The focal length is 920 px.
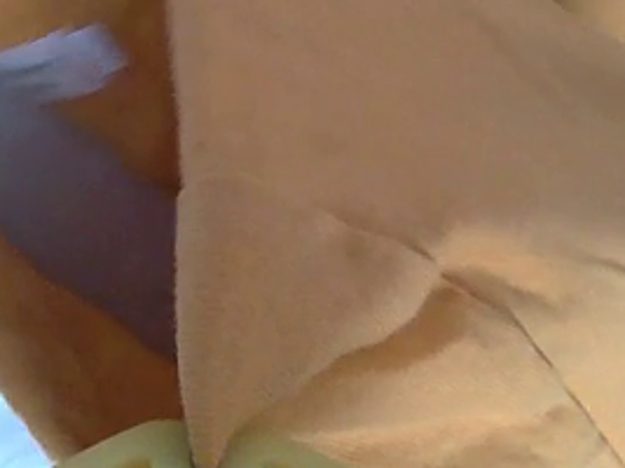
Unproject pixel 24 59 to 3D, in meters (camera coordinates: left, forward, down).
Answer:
(0.062, 0.191, -0.037)

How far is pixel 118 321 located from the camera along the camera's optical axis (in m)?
0.216

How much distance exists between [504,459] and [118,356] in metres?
0.085

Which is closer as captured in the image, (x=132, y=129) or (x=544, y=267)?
(x=544, y=267)

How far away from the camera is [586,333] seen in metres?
0.176

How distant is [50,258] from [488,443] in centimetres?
10.1

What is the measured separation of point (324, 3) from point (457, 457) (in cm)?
8.6

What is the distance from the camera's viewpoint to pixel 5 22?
0.186 meters

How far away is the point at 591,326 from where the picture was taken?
0.176 meters

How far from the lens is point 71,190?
20.4cm

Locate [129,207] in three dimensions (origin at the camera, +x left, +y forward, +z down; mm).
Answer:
(42, 211, -6)

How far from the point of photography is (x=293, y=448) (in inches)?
3.51

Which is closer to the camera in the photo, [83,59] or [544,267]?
[544,267]

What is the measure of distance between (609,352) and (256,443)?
108mm

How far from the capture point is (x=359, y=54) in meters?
0.171

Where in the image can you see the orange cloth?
(403, 108)

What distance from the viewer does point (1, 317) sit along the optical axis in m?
0.184

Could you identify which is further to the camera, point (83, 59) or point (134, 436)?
point (83, 59)
